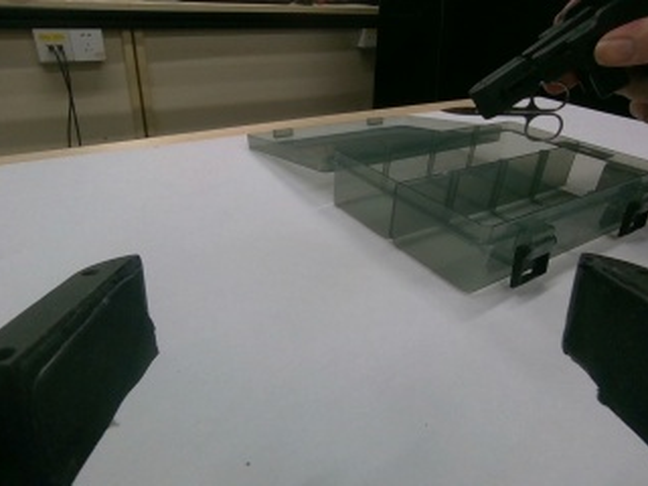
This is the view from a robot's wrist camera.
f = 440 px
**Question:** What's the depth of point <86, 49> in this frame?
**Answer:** 1.227 meters

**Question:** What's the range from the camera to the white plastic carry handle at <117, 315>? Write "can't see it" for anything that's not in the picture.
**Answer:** can't see it

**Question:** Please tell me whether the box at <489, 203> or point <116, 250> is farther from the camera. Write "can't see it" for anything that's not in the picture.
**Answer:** the box at <489, 203>

